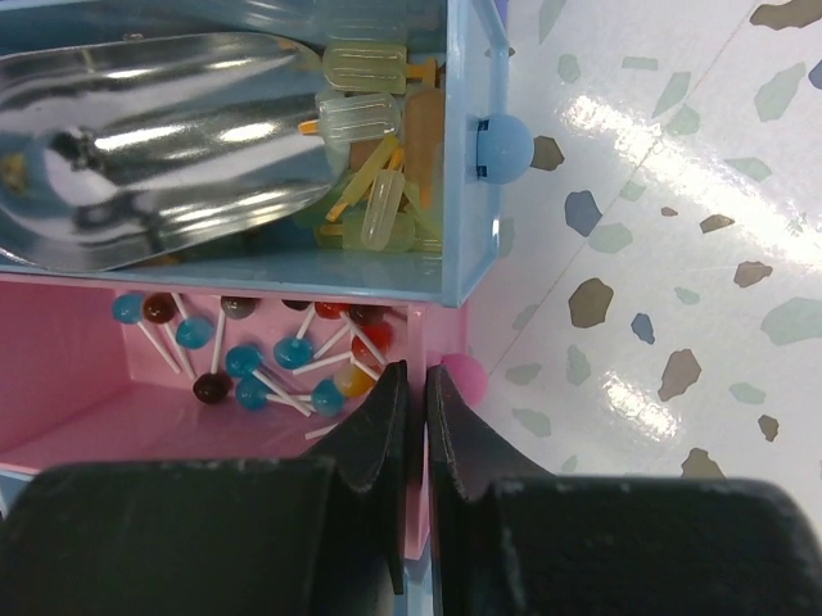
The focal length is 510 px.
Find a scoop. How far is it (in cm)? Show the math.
Pixel: (149, 148)
Endpoints: (156, 38), (179, 247)
Size in the image = √((179 - 156)² + (247 - 38)²) = 210 px
Actual size ≈ 6.1 cm
Distance from the camera = focal length · actual size / size in the image = 510 · 6.1 / 210 = 14.8 cm
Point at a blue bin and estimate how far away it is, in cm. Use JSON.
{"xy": [464, 31], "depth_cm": 10.4}
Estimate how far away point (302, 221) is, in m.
0.185
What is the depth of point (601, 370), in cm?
18.8
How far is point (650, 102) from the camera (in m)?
0.160
